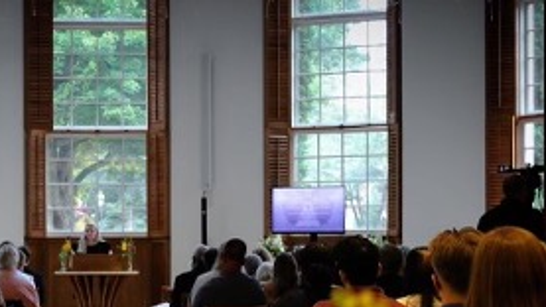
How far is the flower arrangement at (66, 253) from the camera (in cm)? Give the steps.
Endpoints: (68, 239), (64, 271)
Physical size ≈ 33.9 cm
Apparent size = √((68 − 64)² + (271 − 239)²) = 32 px
Focal length ≈ 1480 px
Depth = focal length × physical size ÷ apparent size = 1480 × 33.9 ÷ 32 = 1567.9 cm
